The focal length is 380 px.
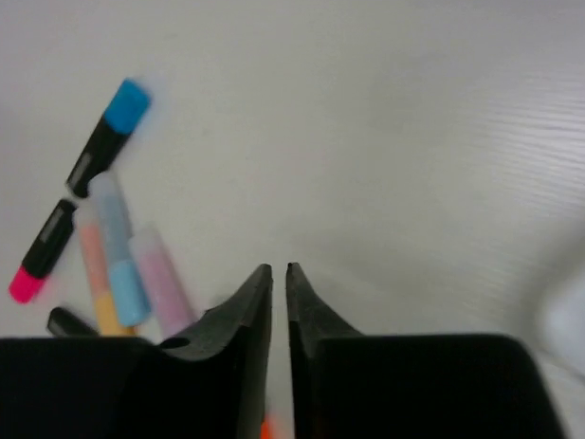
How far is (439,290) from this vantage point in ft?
0.61

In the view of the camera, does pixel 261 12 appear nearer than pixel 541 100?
No

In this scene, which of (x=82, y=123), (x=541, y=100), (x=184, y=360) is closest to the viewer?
(x=184, y=360)

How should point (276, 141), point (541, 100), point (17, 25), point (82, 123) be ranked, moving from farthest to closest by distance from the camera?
point (17, 25) → point (82, 123) → point (276, 141) → point (541, 100)

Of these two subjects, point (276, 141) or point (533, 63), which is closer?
point (533, 63)

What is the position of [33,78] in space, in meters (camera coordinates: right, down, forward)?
(-0.241, -0.131, 0.347)

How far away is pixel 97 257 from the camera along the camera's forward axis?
27.8 cm

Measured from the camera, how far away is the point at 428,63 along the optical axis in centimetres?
19.1

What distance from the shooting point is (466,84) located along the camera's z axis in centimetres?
18.3

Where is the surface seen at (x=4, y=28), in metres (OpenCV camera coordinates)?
(-0.286, -0.189, 0.371)

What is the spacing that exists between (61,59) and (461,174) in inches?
13.47

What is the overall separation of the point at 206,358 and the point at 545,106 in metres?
0.18

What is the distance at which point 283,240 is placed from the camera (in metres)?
0.23

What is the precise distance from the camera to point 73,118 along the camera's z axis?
31.8cm

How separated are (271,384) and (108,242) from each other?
0.15 meters

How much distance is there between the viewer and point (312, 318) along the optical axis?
96 millimetres

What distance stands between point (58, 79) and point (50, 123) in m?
0.04

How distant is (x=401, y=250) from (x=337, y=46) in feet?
0.39

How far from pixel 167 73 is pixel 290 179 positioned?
5.10 inches

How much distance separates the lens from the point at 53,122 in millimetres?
331

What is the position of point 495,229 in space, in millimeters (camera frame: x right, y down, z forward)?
(96, 5, 176)

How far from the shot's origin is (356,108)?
0.21 metres

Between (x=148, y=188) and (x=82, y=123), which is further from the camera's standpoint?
(x=82, y=123)
